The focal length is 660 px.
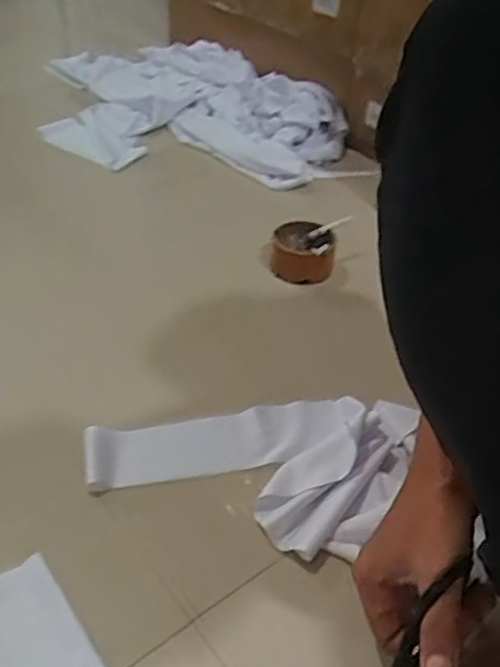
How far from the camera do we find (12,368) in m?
1.23

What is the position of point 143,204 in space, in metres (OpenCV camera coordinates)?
(-0.189, -0.230, 1.152)

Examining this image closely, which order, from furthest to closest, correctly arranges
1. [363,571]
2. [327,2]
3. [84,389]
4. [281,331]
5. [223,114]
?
[84,389] > [223,114] > [327,2] > [281,331] > [363,571]

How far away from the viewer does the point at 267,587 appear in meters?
0.53

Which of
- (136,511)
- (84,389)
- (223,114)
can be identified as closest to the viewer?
(136,511)

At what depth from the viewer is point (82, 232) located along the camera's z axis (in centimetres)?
114.0

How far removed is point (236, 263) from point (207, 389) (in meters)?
0.52

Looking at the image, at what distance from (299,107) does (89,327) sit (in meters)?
0.56

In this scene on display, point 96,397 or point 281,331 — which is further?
point 96,397

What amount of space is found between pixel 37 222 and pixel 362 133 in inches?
22.79

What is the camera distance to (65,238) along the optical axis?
1.14 m

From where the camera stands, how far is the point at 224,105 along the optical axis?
1205 millimetres

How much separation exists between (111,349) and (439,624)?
0.99m

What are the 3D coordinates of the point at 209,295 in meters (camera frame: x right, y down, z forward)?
(-0.081, -0.076, 1.302)

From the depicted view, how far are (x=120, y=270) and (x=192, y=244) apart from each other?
144mm

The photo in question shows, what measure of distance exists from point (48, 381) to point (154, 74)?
2.174ft

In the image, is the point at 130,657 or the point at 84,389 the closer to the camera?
the point at 130,657

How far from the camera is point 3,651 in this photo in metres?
0.46

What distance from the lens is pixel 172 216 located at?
3.922 ft

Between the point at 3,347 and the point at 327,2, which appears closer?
the point at 327,2

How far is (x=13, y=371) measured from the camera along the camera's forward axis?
1.24 metres

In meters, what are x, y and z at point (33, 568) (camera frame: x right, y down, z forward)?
(-0.170, 0.184, 0.510)

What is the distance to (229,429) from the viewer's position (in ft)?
2.12
